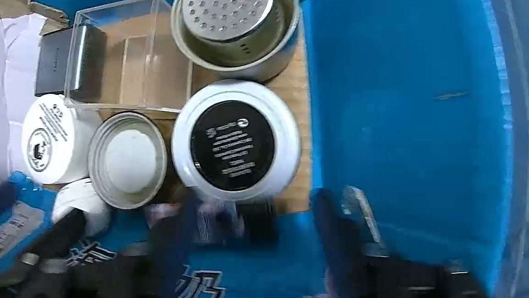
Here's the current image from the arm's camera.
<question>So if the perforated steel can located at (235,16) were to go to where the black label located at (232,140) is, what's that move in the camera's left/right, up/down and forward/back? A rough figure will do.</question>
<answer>2 millimetres to the left, 55 millimetres down and 20 millimetres forward</answer>
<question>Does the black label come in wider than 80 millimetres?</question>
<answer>no</answer>
